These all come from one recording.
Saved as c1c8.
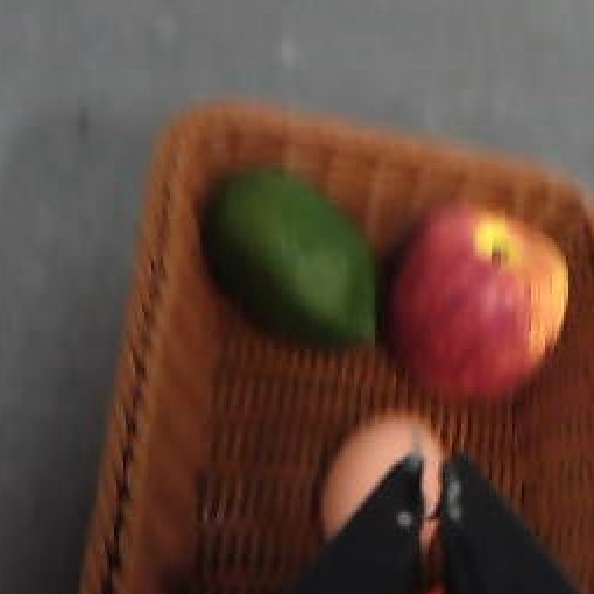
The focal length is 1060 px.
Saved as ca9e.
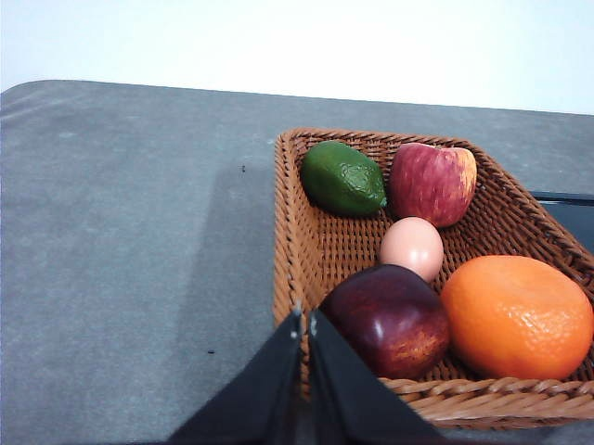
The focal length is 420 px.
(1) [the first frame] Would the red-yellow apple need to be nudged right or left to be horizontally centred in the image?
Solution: left
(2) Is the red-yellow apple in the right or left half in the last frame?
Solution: right
